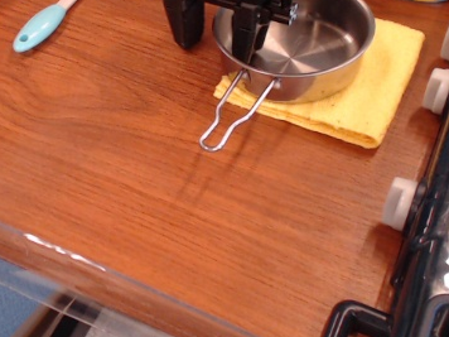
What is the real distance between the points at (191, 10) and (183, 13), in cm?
1.0
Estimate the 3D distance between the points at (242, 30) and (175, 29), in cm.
5.1
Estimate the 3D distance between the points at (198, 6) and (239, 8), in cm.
5.5
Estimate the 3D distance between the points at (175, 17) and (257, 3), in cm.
6.1
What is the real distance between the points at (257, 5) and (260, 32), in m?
0.041
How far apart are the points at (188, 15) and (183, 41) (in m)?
0.017
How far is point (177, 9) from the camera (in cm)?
48.8
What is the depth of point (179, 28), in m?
0.499
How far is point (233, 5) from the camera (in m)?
0.474
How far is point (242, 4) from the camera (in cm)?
45.8
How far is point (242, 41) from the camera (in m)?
0.475
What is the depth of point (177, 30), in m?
0.501
